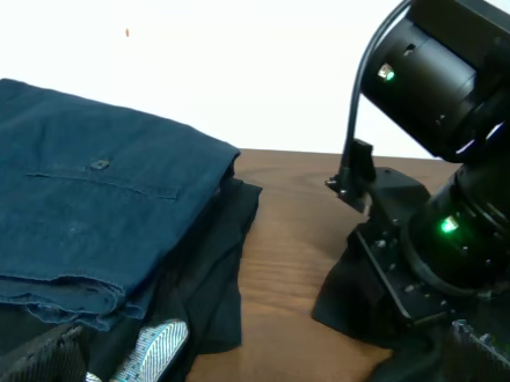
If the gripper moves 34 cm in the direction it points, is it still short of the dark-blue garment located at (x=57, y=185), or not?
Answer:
no
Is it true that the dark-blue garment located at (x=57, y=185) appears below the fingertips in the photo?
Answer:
no
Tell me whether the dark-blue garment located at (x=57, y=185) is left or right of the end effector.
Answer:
left
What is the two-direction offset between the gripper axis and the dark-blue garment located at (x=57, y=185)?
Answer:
left 15.2 cm, then down 3.2 cm
